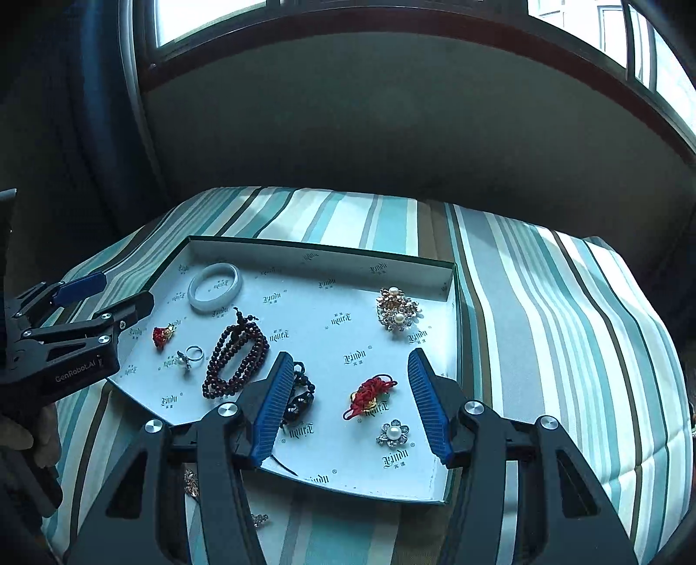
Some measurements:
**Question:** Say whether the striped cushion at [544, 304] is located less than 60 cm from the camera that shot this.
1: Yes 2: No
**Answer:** 1

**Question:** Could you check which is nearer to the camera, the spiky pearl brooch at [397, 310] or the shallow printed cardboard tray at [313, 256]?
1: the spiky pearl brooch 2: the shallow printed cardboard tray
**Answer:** 1

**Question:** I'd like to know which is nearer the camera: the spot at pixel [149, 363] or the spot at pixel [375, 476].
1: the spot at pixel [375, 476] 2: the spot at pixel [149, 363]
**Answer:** 1

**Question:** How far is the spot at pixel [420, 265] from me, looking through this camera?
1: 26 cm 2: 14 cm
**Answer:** 1

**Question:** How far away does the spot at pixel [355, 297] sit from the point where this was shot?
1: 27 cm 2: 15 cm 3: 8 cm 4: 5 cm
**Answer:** 1

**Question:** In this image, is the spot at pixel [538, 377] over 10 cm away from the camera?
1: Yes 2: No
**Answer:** 1

